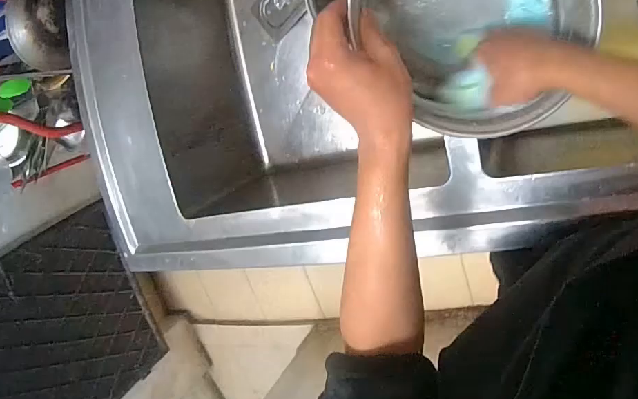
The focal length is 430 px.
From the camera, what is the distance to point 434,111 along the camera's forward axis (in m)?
0.39

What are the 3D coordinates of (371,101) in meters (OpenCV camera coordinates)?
(0.040, -0.078, 0.331)

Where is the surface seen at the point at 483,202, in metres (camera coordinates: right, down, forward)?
(0.207, 0.004, 0.507)

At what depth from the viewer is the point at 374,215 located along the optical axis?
0.36 metres

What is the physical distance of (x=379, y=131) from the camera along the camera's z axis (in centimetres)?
34.5

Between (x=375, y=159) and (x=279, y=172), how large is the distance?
2.111 feet

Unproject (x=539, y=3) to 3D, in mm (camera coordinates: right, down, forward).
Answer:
(241, -232, 404)

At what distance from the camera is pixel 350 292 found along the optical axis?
385 millimetres

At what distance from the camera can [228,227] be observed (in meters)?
0.72

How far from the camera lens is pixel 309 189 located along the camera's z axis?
0.95 m

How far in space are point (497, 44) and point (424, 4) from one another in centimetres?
11.6

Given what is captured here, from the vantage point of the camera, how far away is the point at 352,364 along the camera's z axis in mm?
362

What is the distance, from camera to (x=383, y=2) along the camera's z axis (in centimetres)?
44.2

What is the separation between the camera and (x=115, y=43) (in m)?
0.71
